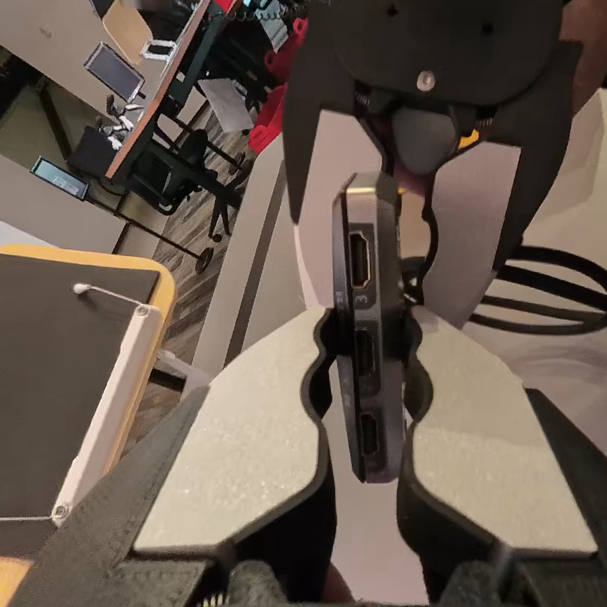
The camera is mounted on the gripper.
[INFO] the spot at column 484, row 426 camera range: 8 cm
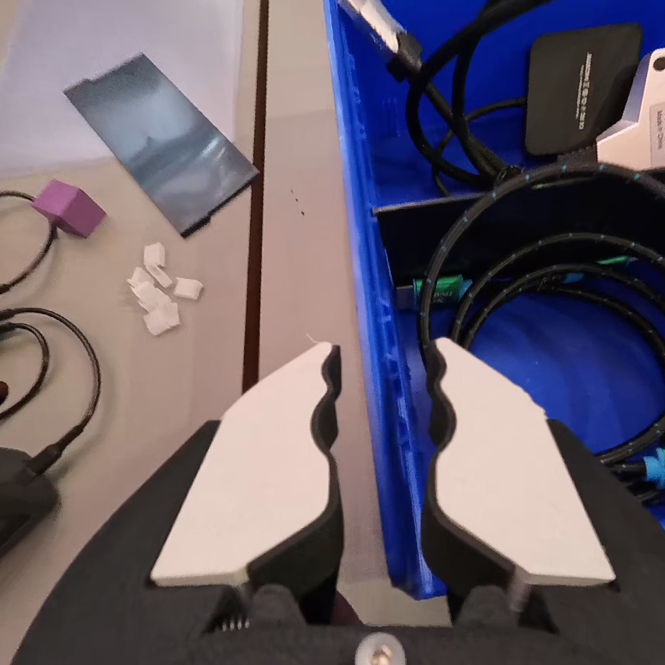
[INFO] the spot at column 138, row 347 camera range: 28 cm
